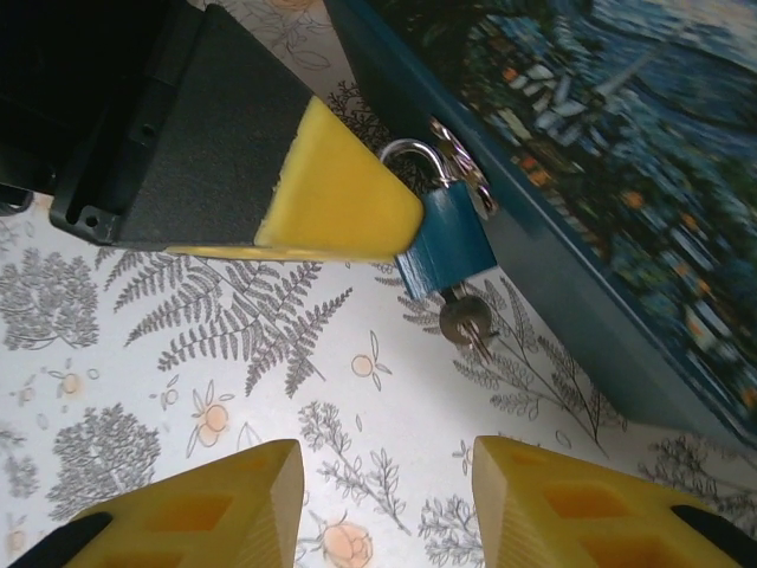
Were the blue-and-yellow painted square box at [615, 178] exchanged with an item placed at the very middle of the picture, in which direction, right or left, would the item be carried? Right.
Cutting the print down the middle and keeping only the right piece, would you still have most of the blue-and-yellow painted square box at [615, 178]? Yes.
